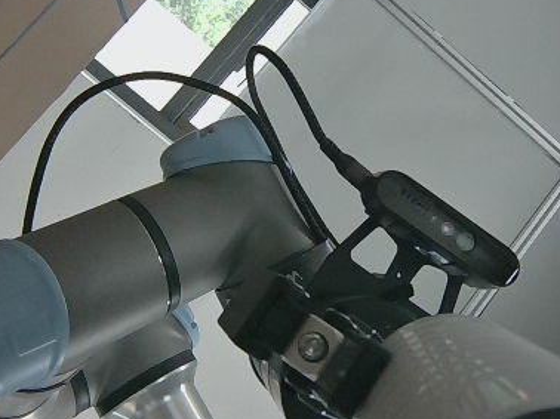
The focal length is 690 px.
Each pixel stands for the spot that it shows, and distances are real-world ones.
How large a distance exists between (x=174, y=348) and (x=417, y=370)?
526 mm

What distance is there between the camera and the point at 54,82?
1.226 metres

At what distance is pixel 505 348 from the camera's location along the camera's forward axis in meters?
0.170

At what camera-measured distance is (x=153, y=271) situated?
427 mm

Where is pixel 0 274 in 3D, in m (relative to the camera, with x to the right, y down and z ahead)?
(-0.152, 0.035, 0.390)

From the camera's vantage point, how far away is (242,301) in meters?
0.271

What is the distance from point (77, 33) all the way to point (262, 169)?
768 millimetres

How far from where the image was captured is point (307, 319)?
0.804 feet

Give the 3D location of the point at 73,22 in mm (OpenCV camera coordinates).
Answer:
(-318, -288, 1071)

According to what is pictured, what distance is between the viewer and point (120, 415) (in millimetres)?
664

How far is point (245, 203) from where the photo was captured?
0.462 m

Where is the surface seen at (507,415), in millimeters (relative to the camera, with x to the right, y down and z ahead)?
(44, 40, 134)

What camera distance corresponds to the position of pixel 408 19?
140.6cm

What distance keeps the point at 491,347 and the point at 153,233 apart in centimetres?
29.2

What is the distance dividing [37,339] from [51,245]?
0.055 metres

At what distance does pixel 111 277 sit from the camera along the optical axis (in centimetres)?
41.1

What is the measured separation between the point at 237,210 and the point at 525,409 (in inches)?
13.21
